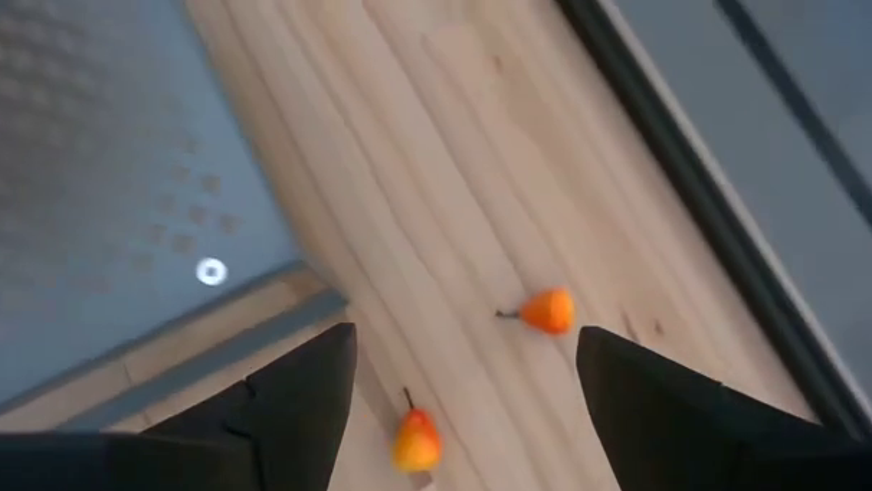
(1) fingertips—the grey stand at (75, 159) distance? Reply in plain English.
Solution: It's 15.8 cm.
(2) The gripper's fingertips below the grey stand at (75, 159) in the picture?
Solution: Yes.
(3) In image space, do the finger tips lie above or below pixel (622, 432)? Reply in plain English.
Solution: In the camera image, the finger tips are above pixel (622, 432).
